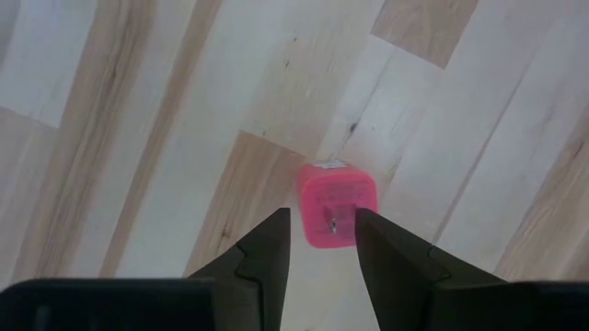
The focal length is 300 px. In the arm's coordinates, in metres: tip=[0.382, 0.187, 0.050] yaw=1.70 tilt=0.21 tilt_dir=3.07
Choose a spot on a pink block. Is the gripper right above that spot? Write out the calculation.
Pink block: at (336, 187)
Where the gripper would land: (318, 202)
Gap right in the image ≈ 0.008 m
Gap up in the image ≈ 0.006 m
Image right, in the arm's axes = (cos(yaw), sin(yaw)) = (cos(1.70), sin(1.70)) = (-0.129, 0.992)
Image up, in the arm's axes = (-sin(yaw), cos(yaw)) = (-0.992, -0.129)
Move = gap right * image right + gap up * image up = 0.008 * (-0.129, 0.992) + 0.006 * (-0.992, -0.129) = (-0.007, 0.007) m
Goal = tip + move = (0.382, 0.187) + (-0.007, 0.007) = (0.375, 0.194) m
Length of the move = sqrt((-0.007)^2 + 0.007^2) = 0.010 m
Lined up (within 0.02 m)? 0.010 < 0.02, so yes
